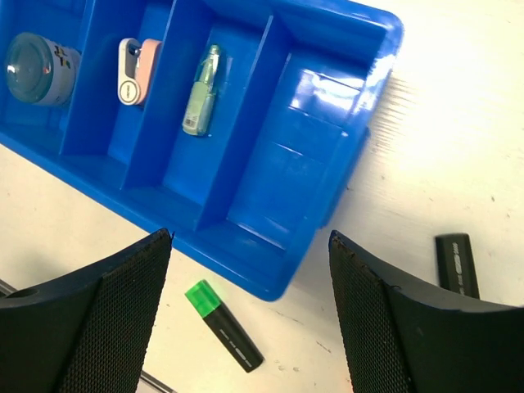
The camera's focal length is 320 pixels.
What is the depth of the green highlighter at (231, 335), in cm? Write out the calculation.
Physical size ≈ 10.4 cm
Edge pixels: (194, 285), (255, 367)
Size in pixels = √((255 - 194)² + (367 - 285)²) = 102 px
Depth = focal length × physical size / size in pixels = 320 × 10.4 / 102 = 32.6 cm
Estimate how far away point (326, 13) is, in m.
0.192
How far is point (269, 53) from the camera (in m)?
0.244
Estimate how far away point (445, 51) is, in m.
0.243
